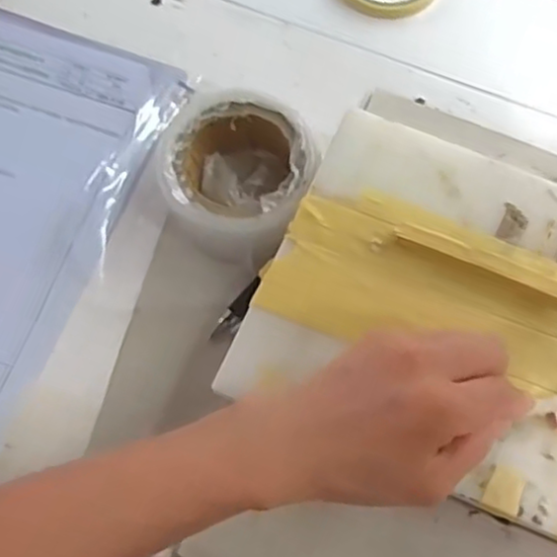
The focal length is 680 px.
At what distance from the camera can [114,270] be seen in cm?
47.2

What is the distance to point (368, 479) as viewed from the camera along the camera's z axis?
0.31 meters

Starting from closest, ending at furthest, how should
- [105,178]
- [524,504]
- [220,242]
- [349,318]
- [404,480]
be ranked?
[404,480] → [524,504] → [349,318] → [220,242] → [105,178]

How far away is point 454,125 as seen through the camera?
0.50 metres

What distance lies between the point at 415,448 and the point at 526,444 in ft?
0.29

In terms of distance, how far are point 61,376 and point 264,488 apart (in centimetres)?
19.1

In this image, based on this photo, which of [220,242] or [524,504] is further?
[220,242]

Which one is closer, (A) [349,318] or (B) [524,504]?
(B) [524,504]

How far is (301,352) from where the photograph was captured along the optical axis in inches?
15.17

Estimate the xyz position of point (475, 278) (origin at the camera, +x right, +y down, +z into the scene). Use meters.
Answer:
(0.115, -0.001, 0.387)

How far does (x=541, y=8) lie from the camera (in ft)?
1.69

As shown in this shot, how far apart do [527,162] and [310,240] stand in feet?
0.63

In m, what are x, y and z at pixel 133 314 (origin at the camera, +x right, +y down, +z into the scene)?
(-0.095, 0.025, 0.459)

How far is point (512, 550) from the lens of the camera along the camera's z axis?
38.9 centimetres

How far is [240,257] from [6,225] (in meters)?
0.17

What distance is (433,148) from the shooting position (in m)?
0.42

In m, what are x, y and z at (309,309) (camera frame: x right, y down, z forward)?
(0.018, 0.018, 0.395)

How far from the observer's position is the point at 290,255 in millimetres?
403

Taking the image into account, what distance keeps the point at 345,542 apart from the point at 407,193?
0.21m

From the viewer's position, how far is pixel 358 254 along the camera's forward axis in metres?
0.40

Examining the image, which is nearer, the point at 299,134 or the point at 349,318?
the point at 349,318

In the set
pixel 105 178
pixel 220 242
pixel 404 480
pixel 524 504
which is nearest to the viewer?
pixel 404 480
